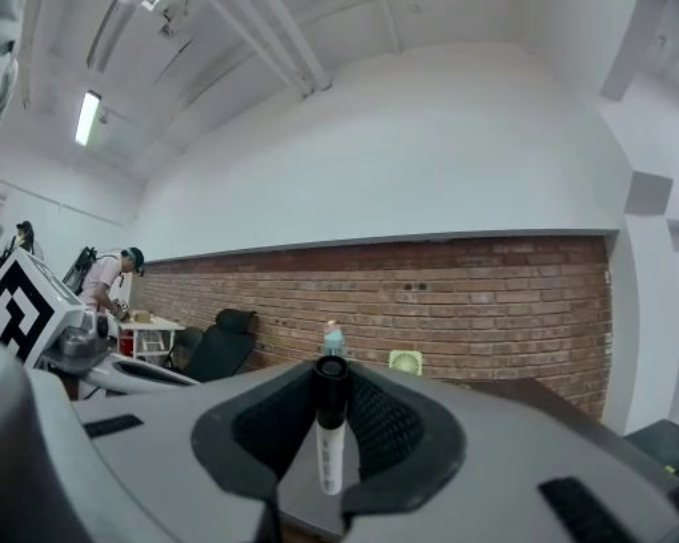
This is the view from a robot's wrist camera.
1. depth from camera for the black cap seen at 332,393
(Unit: cm) Leave out the unit.
9.6
2. Tell me the distance between the camera and the point at 501,344. (Unit: cm) Leave out the unit.
75.7
3. From where the camera stands, is the point at 165,242 or the point at 302,314 closer?
point at 302,314
4. Are the camera and the point at 180,245 separated by more than 110 centimeters? (Y/N)
Y.
5. Distance of the point at 326,137 from the lens? (Unit: cm) Leave out the unit.
120.2
6. is the point at 362,93 more distant from the lens than the point at 471,113
(Y/N)
Y.
7. Estimate the real-world distance between the black cap seen at 332,393 and the point at 302,314. (Unit: cm) Leave out the unit.
112.9
